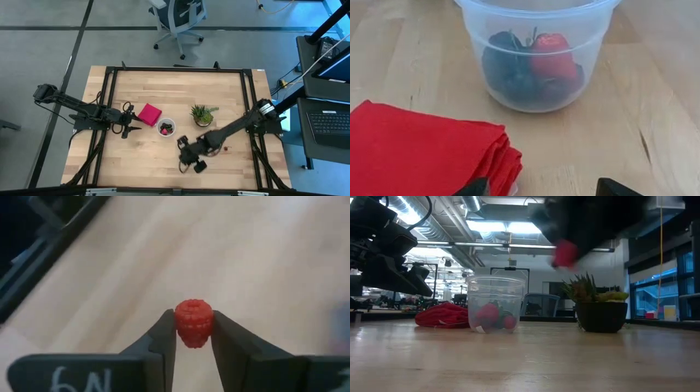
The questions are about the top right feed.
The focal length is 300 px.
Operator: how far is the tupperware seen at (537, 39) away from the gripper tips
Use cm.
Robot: 9.5 cm.
